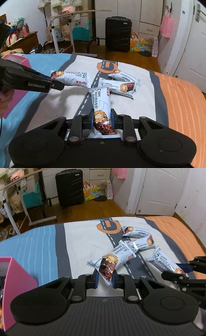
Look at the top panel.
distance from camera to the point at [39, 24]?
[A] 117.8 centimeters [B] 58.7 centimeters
A

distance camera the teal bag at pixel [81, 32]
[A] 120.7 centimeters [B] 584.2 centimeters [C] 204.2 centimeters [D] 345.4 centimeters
A

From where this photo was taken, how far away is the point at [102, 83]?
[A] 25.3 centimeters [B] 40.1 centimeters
A

